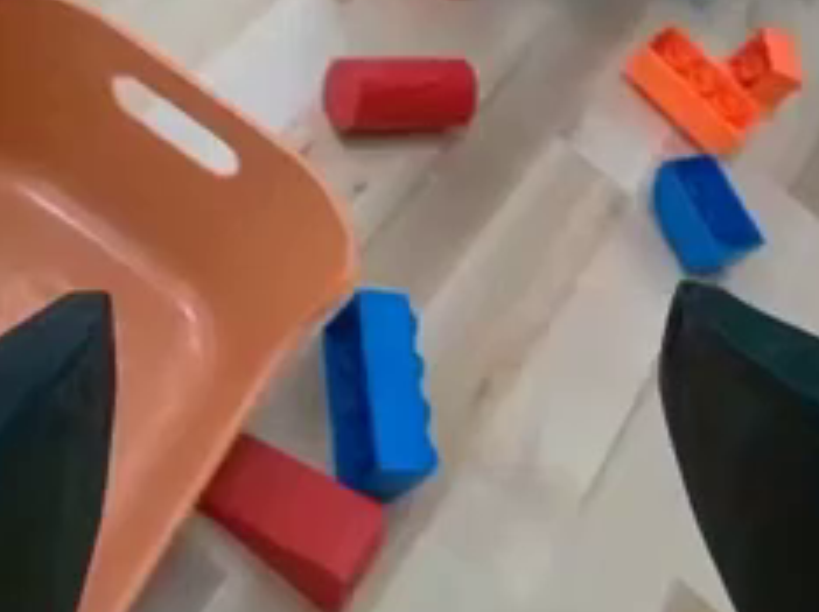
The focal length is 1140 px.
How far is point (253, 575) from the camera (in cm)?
35.2
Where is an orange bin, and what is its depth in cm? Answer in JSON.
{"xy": [26, 169], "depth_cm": 38.9}
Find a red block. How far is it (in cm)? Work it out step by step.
Position in the image: (306, 522)
Edges: (266, 563), (321, 474)
Span in the image = sqrt((321 - 266)**2 + (563 - 474)**2) = 105 px
Actual span ~ 3.2 cm
Distance from the camera = focal length * actual span / span in the image = 1140 * 3.2 / 105 = 34.7 cm
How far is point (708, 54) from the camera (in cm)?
59.9
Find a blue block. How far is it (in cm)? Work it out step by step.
Position in the image: (376, 368)
Edges: (368, 291), (389, 499)
Span in the image = sqrt((389 - 368)**2 + (499 - 291)**2) = 209 px
Actual span ~ 6.9 cm
Distance from the camera = focal length * actual span / span in the image = 1140 * 6.9 / 209 = 37.6 cm
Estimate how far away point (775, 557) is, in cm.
8.6
